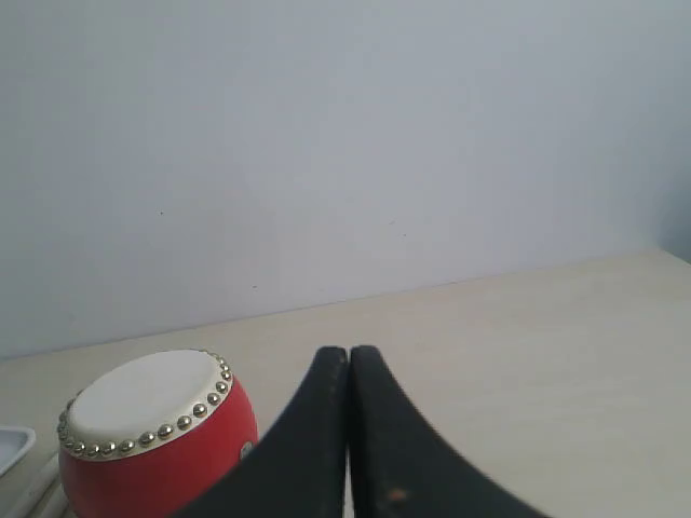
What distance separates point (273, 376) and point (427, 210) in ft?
0.886

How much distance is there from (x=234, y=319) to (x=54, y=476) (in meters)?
0.280

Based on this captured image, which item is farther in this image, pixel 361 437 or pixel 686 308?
pixel 686 308

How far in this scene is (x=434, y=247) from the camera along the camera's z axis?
679mm

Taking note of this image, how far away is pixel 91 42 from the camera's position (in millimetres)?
573

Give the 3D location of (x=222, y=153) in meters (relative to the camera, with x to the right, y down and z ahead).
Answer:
(-0.141, -0.100, 0.623)

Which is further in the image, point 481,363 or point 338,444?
point 481,363

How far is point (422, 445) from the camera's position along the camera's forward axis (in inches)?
3.05

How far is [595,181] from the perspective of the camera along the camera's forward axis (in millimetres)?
653

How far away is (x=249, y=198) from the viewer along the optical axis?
64.5 centimetres

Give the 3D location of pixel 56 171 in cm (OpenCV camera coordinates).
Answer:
(-33.4, -7.9, 62.4)

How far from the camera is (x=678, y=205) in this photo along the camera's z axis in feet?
2.192

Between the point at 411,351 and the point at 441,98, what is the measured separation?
0.285 meters

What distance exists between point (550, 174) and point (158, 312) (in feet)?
1.722

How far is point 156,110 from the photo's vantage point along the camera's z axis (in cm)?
60.2

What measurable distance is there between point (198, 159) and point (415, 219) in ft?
0.891

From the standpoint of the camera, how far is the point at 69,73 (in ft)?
1.918

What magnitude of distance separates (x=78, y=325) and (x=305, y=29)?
0.473 meters

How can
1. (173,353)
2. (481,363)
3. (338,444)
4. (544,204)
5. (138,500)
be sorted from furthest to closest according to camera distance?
(544,204) > (481,363) > (173,353) > (138,500) > (338,444)

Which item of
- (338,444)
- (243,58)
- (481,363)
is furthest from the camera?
(243,58)

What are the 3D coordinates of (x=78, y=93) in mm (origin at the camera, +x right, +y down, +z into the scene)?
(-293, -161, 593)

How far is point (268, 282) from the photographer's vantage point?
68.9 centimetres

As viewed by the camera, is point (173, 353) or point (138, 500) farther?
point (173, 353)
